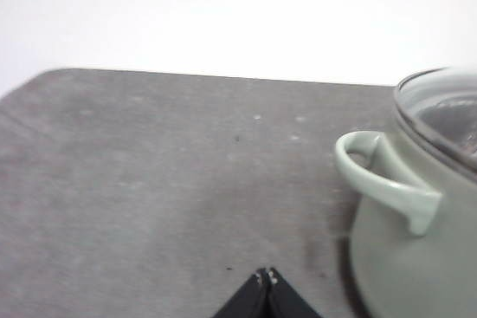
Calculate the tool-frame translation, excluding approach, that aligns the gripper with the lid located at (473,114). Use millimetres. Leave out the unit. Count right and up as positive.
[161, 27]
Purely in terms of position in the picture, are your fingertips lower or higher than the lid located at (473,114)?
lower
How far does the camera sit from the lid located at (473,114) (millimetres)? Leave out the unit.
306
